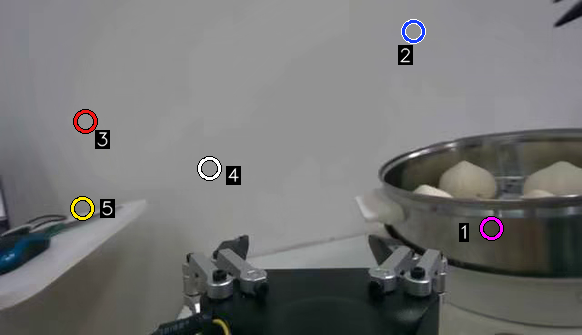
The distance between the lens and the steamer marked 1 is 26.3 cm.
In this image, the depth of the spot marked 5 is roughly 71.5 cm.
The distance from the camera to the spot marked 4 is 69.4 cm.
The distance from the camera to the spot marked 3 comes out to 67.2 cm.
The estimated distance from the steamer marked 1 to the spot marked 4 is 57.1 cm.
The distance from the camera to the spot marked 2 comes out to 62.6 cm.
